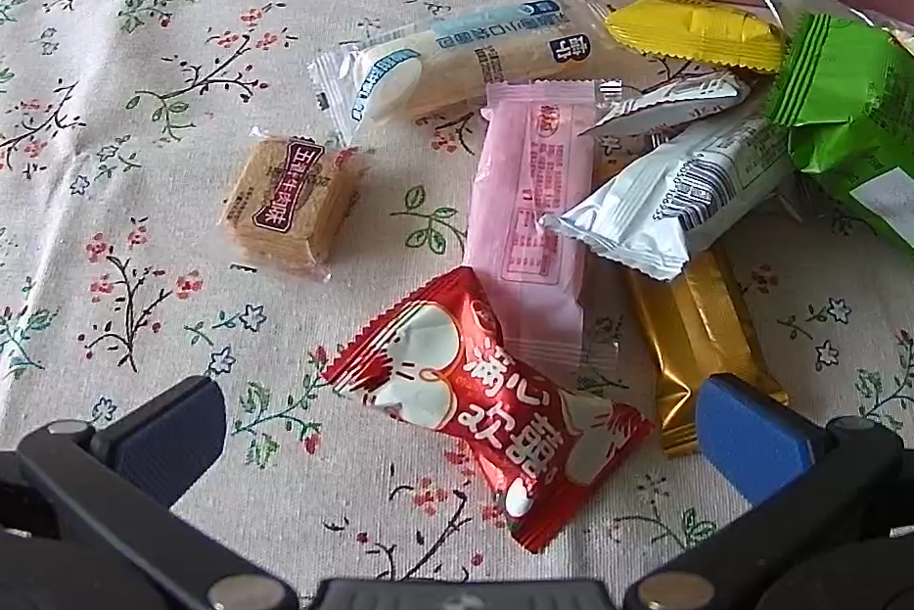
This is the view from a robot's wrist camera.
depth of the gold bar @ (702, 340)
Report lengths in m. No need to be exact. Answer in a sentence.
From the viewpoint of this photo, the gold bar @ (702, 340) is 0.21 m away.

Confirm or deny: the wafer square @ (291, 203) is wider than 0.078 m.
no

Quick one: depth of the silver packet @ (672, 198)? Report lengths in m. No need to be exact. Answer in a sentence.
The silver packet @ (672, 198) is at a depth of 0.19 m.

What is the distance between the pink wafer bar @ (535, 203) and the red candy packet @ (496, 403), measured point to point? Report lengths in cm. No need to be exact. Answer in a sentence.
The Euclidean distance from the pink wafer bar @ (535, 203) to the red candy packet @ (496, 403) measures 6 cm.

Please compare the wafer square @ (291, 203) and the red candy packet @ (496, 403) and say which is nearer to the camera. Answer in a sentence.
When the wafer square @ (291, 203) and the red candy packet @ (496, 403) are compared by distance to the camera, the closer is the red candy packet.

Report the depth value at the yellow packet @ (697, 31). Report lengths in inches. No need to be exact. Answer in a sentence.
The yellow packet @ (697, 31) lies at roughly 9 in from the camera.

